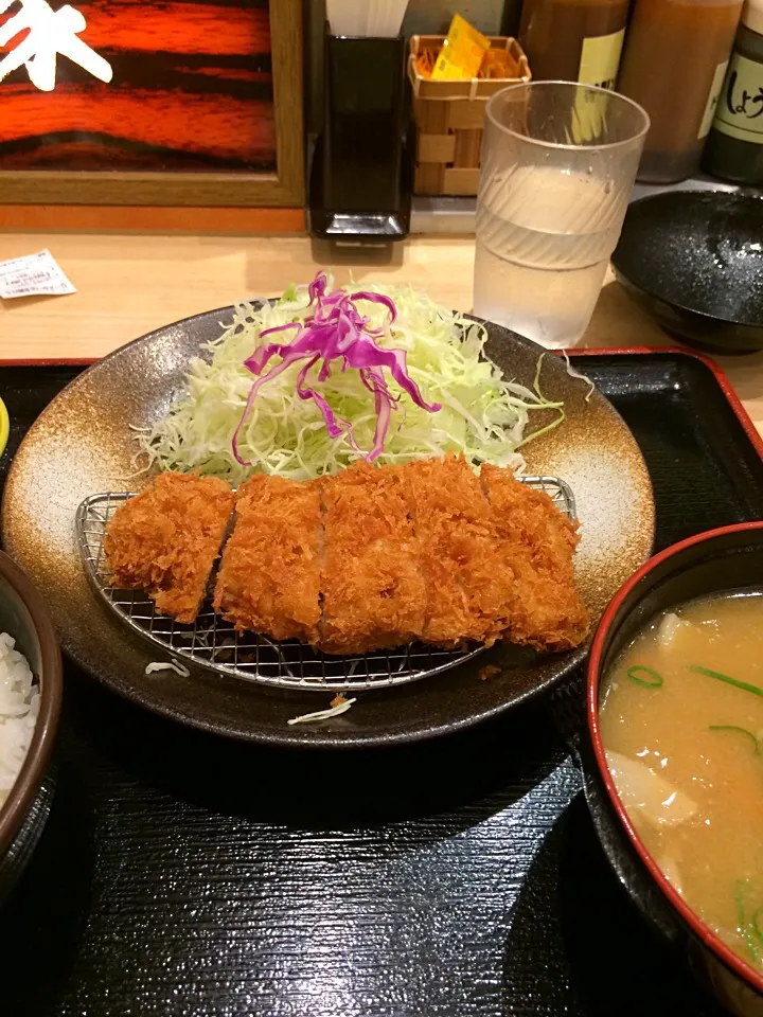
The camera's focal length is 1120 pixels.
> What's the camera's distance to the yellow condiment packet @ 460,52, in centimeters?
57.7 centimeters
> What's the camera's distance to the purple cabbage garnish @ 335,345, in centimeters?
43.3 centimeters
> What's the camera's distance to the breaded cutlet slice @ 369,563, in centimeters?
36.7 centimeters
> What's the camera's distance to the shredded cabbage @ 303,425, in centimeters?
44.0 centimeters
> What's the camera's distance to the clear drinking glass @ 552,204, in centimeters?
48.0 centimeters
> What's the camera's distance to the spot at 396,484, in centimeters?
39.0 centimeters
